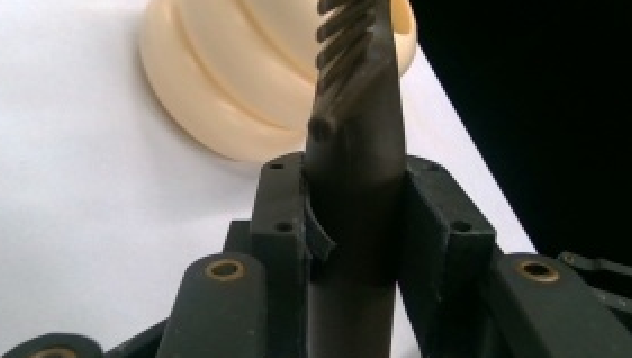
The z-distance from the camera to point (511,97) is 117 cm.
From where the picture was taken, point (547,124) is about 112 cm away.
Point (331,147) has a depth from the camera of 9 cm.
